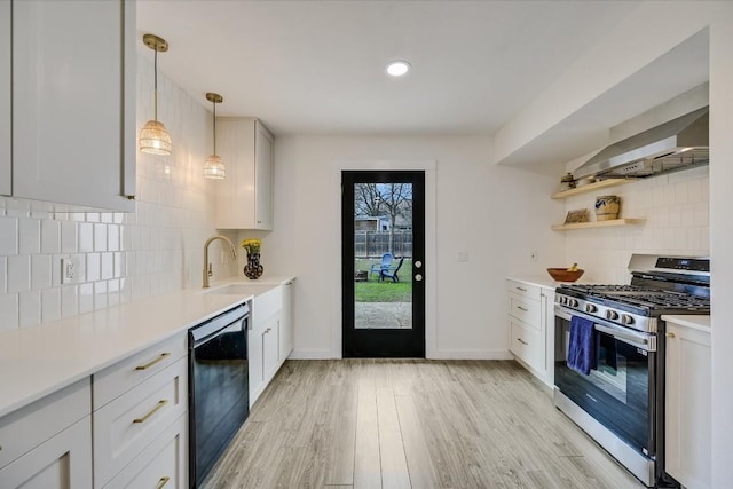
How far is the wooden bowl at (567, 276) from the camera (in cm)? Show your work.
Opposite edges: (546, 270), (584, 272)
True size ≈ 34.8 cm
Size in the image = √((584 − 546)² + (272 − 270)²) = 38 px
Focal length ≈ 350 px
Depth = focal length × true size ÷ size in the image = 350 × 34.8 ÷ 38 = 320.5 cm
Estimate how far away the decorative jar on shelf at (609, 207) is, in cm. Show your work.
Opposite edges: (594, 207), (620, 207)
True size ≈ 23.2 cm
Size in the image = 620 − 594 = 26 px
Depth = focal length × true size ÷ size in the image = 350 × 23.2 ÷ 26 = 312.3 cm
